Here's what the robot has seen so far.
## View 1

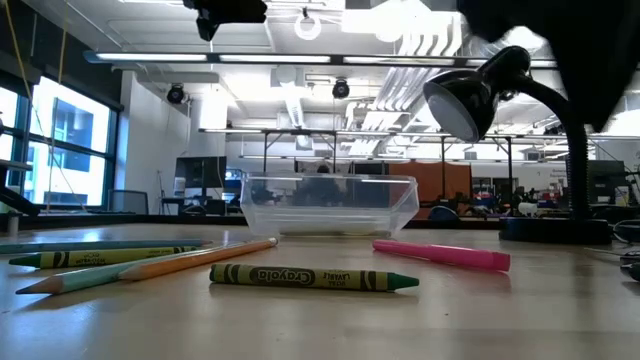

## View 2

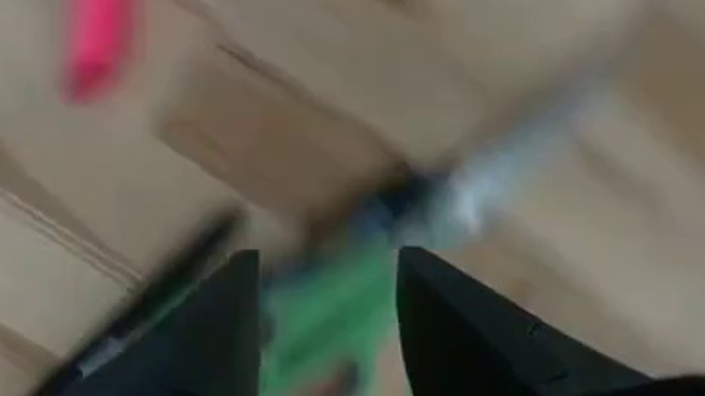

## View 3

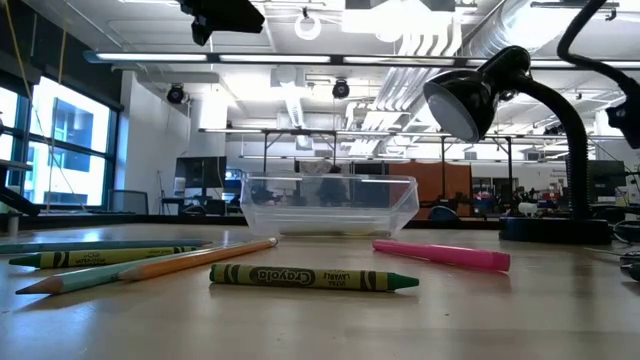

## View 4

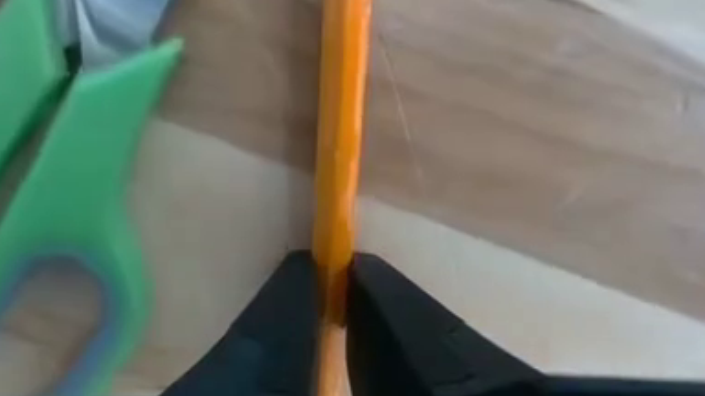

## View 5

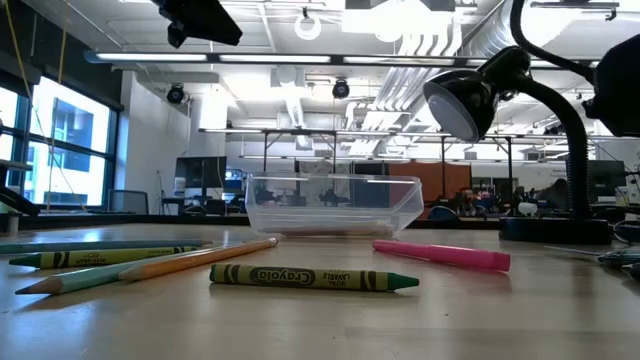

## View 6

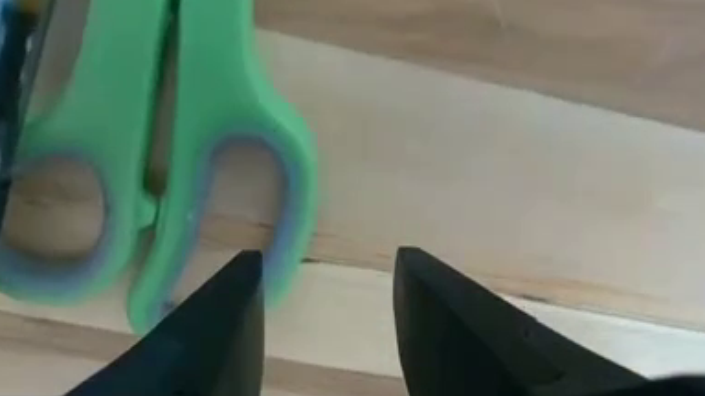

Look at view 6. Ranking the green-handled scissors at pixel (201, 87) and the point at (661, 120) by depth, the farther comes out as the point at (661, 120).
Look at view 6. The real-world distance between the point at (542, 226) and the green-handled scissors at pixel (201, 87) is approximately 8.5 cm.
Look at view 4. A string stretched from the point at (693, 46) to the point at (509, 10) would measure 3.4 cm.
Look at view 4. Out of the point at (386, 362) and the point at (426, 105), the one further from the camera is the point at (426, 105).
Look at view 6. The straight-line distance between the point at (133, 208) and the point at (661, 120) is 10.9 cm.
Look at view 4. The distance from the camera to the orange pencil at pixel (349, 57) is 9.5 cm.
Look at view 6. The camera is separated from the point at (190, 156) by 11.4 cm.
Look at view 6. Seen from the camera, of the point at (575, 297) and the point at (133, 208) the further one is the point at (575, 297).
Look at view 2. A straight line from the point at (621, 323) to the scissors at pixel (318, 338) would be 11.4 cm long.
